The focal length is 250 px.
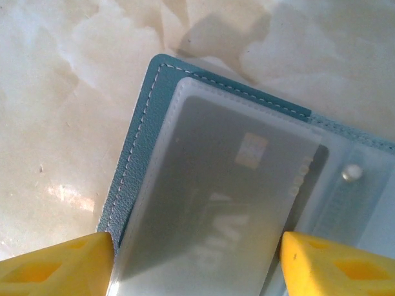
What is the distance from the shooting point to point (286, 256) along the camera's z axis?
0.090 m

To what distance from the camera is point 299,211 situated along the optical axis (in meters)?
0.095

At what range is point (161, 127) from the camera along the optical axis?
0.091m

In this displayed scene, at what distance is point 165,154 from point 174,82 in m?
0.026

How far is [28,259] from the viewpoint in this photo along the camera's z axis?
0.070 meters

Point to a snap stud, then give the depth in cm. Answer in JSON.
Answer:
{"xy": [352, 173], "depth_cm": 9.3}

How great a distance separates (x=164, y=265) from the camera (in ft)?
0.312

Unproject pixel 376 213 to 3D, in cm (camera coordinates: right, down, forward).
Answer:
(6.7, 2.4, 9.3)

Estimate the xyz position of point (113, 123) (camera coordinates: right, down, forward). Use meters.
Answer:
(-0.031, -0.009, 0.094)

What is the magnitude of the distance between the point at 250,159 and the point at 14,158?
0.295ft

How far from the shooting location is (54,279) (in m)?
0.060

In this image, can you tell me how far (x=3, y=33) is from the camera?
0.298 feet

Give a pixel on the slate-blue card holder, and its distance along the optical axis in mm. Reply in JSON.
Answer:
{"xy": [139, 144], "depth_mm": 92}

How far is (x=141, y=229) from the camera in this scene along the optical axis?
0.094 metres

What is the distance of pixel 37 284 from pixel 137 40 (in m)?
0.079

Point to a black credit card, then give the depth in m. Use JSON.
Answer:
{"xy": [228, 185], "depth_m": 0.090}

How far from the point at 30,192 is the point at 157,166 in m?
0.053
